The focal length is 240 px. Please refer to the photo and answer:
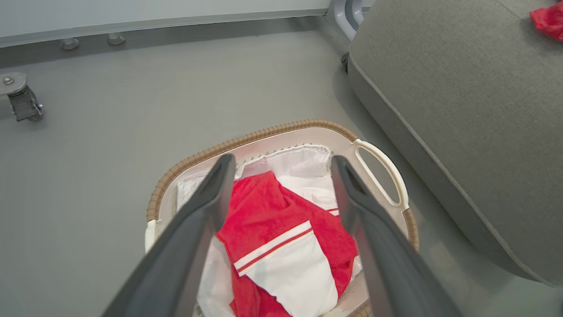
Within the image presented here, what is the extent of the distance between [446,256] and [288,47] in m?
0.611

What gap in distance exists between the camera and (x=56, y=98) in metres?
0.429

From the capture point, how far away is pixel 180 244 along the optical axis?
0.214ft

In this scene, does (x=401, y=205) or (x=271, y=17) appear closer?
(x=401, y=205)

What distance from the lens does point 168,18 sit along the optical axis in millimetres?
491

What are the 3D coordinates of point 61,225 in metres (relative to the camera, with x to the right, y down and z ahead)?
(-0.326, 0.100, 0.339)

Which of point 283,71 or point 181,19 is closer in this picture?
point 181,19

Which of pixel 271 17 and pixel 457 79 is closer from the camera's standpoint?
pixel 457 79

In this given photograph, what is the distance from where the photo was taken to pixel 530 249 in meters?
0.337

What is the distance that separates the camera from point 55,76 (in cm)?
44.9

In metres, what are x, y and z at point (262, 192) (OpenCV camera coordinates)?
(-0.023, 0.042, 0.297)

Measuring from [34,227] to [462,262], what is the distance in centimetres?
73.6

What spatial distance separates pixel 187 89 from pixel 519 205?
609 mm

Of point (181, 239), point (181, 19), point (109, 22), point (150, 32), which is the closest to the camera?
point (181, 239)

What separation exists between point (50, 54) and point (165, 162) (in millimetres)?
374

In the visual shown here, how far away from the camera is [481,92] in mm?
328

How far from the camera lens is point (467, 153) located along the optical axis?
1.212 feet

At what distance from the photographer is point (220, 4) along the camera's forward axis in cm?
51.7

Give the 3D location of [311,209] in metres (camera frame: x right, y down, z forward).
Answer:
(0.041, 0.068, 0.325)

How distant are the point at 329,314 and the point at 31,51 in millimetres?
737

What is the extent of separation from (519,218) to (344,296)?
28.0 cm

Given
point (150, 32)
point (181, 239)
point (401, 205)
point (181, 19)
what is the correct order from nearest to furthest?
point (181, 239) → point (401, 205) → point (181, 19) → point (150, 32)

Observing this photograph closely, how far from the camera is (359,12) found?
694 mm
